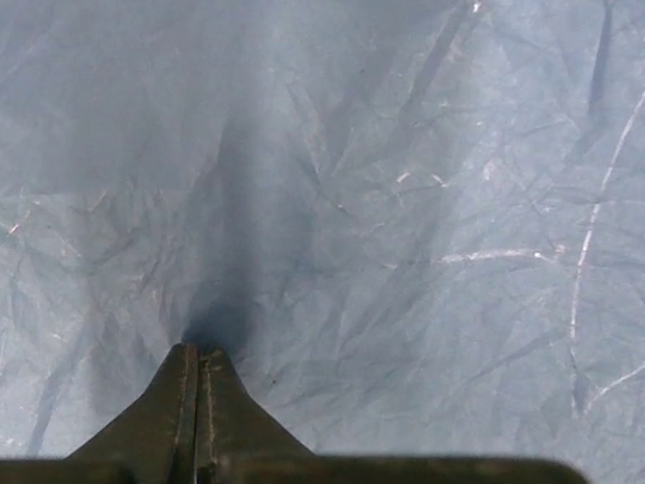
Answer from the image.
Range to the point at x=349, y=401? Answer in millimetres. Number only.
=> 148
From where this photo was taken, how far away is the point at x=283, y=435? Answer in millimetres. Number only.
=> 89
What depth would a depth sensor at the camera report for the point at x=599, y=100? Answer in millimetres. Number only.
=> 137
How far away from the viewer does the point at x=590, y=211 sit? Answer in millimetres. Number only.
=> 143
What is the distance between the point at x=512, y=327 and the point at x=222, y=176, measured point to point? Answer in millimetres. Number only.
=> 75
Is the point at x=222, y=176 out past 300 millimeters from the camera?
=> no
